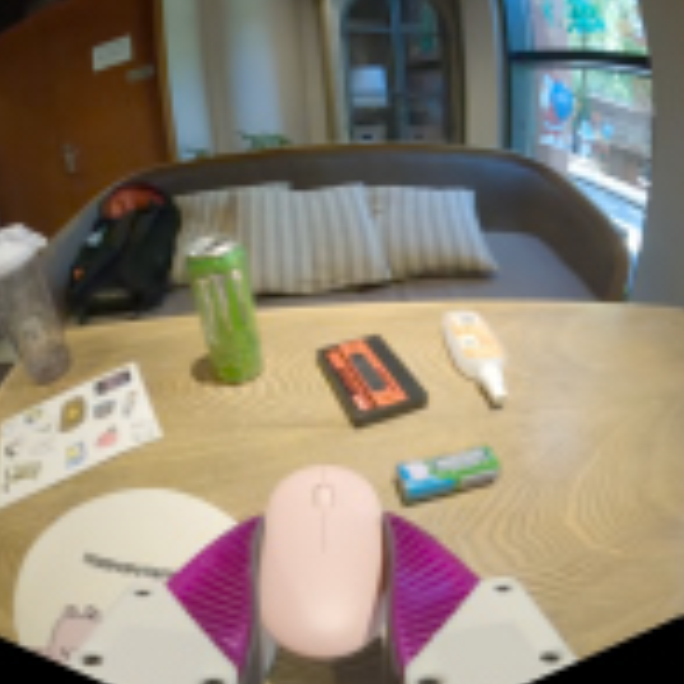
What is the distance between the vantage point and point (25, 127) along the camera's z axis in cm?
213.0

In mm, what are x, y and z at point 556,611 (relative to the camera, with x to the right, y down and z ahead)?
(154, 183, 205)

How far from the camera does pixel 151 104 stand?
7.574 ft

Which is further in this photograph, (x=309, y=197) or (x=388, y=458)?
(x=309, y=197)

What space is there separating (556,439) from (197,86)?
115.29 inches

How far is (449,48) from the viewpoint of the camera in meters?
2.069

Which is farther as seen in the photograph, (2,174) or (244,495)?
(2,174)

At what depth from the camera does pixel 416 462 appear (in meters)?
0.306

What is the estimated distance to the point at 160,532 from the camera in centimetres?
27.3

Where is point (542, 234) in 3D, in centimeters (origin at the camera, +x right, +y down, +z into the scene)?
(69.6, -37.7, 125.8)

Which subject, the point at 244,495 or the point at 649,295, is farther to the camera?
the point at 649,295

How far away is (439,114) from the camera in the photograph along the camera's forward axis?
248.6 cm

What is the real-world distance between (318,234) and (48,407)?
0.879 m

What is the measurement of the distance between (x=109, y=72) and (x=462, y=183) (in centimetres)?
266.8

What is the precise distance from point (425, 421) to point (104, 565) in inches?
12.22

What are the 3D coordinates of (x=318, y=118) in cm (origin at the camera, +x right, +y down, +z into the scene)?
(-13.6, -152.6, 247.5)

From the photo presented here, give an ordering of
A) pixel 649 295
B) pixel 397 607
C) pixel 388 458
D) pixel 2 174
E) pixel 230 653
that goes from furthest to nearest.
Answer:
pixel 2 174 → pixel 649 295 → pixel 388 458 → pixel 397 607 → pixel 230 653

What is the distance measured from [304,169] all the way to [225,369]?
45.00 inches

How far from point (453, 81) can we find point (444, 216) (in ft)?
5.485

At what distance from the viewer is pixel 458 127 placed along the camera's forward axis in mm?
2294

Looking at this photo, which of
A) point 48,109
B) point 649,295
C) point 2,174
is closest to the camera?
point 649,295

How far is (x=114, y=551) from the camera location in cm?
25.4

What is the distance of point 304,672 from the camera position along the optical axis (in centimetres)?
18.9
